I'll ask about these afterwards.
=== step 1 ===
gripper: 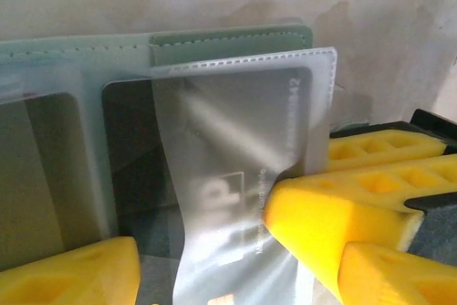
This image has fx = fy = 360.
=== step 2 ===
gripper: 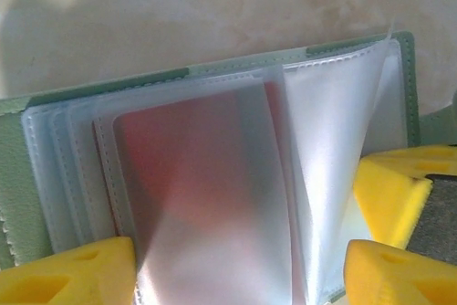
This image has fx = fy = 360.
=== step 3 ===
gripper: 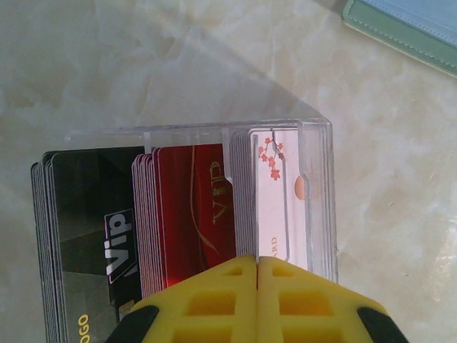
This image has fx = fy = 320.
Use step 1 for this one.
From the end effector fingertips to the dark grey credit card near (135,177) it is 3.5 centimeters.
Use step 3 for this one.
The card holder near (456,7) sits 16.6 centimeters from the gripper's fingertips.
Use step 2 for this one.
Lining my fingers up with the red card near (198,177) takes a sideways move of 1.2 centimeters left.
